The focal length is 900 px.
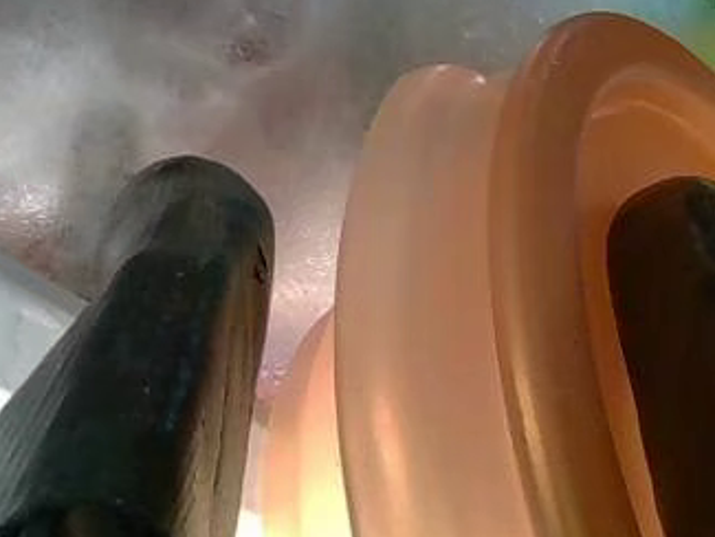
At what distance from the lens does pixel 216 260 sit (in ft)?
0.278

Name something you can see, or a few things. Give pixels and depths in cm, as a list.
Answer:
- orange lid (537, 381): 8.0 cm

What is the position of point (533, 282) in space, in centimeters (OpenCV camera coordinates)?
(1.7, 0.1, 8.4)

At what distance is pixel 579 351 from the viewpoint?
8.3 centimetres

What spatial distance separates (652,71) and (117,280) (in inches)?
3.39

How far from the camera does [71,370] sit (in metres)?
0.065

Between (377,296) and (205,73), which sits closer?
(377,296)

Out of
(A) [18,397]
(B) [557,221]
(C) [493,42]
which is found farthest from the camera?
(C) [493,42]

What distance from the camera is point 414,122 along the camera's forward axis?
0.373 ft

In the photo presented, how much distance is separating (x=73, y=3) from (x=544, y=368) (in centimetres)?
11.2

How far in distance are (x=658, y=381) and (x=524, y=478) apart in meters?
0.021

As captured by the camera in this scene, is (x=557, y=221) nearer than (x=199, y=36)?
Yes

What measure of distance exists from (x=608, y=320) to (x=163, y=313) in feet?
0.179

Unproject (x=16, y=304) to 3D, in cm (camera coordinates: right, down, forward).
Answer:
(-4.5, 0.5, 11.8)

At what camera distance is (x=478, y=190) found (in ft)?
0.319

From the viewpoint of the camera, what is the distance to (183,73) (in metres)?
0.166

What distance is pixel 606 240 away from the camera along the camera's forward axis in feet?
0.353

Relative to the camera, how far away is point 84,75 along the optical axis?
0.492ft
